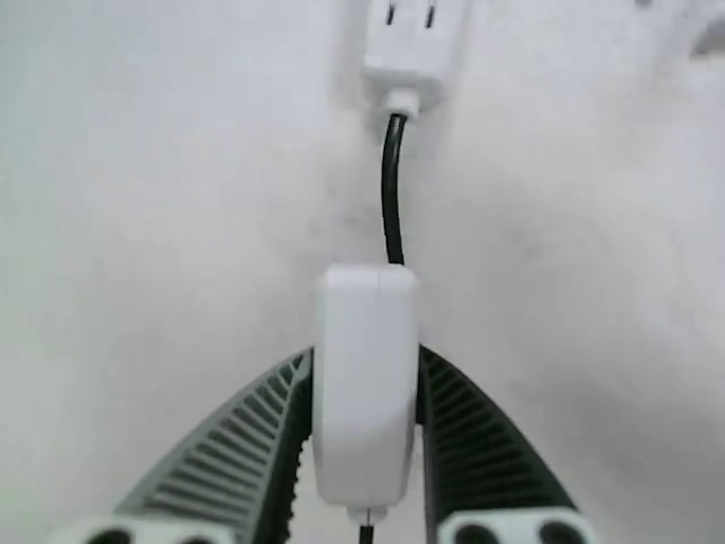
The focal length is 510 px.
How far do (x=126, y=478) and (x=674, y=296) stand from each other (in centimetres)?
20.2

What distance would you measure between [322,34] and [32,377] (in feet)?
0.553

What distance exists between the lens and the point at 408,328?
0.360 feet

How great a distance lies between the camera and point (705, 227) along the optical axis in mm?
148

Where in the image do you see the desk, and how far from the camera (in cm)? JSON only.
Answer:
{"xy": [137, 204], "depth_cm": 17.9}

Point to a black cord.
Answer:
[393,193]

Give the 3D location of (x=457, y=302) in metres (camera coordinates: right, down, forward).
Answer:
(0.034, 0.011, 0.164)

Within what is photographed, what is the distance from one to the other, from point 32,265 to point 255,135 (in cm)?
10.1

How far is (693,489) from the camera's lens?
0.524 feet

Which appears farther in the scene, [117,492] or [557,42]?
[117,492]

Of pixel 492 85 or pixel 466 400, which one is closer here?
pixel 466 400

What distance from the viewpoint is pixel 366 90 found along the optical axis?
15.8cm

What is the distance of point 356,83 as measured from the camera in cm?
15.8

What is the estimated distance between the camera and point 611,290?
155 mm

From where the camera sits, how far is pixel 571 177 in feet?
0.499

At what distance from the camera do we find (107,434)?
0.654 feet

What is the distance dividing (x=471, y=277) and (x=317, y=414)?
0.074 meters

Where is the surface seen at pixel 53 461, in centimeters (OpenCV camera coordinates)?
(-11.9, 7.8, 20.7)

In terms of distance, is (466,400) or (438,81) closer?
(466,400)
